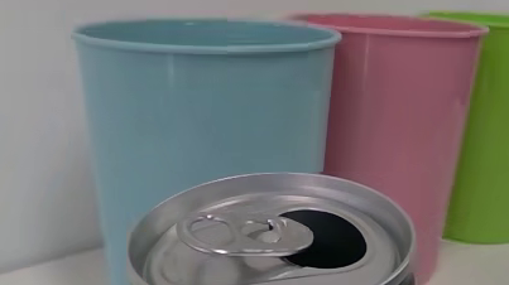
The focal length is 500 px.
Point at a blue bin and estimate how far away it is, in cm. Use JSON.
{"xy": [155, 111], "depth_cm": 25.2}
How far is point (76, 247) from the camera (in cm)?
47.2
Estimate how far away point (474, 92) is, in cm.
45.7
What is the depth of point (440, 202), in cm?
41.7
